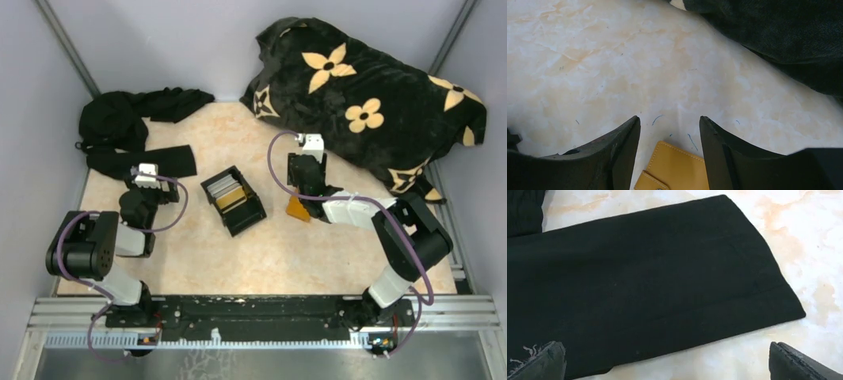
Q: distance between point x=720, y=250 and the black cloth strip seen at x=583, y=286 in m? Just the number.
0.101

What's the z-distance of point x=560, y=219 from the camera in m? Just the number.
0.309

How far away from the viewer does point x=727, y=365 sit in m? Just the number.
0.221

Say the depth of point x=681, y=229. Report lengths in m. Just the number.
0.275

